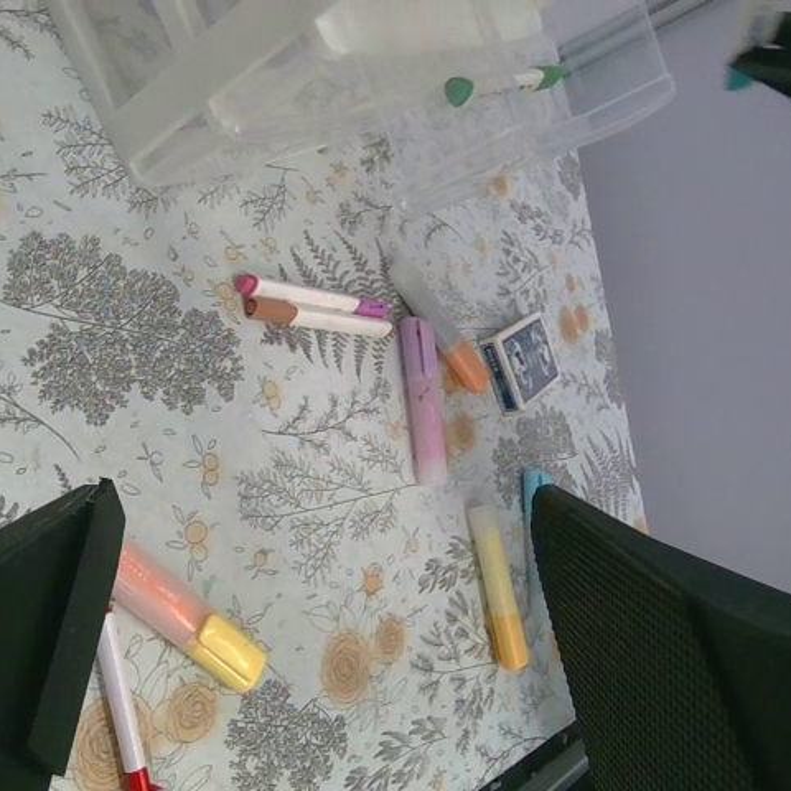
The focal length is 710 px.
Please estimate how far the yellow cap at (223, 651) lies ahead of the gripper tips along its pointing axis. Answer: Roughly 1.6 in ahead of the tips.
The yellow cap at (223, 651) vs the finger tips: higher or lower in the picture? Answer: The yellow cap at (223, 651) is lower in the picture.
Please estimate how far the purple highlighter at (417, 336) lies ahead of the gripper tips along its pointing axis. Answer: Roughly 10.6 in ahead of the tips.
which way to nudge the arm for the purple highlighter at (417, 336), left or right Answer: I'm going with right.
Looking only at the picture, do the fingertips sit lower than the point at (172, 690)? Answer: No.
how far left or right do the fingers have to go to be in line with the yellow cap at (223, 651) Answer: For the yellow cap at (223, 651): 1.9 in to the left.
